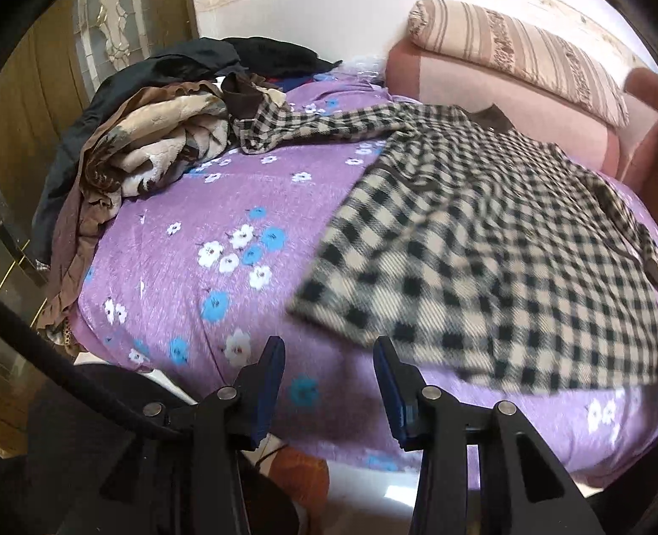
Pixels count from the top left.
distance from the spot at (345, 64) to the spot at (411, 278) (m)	0.880
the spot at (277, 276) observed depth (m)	0.199
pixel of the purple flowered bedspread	(213, 213)
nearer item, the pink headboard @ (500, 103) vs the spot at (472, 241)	spot at (472, 241)
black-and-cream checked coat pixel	(479, 247)
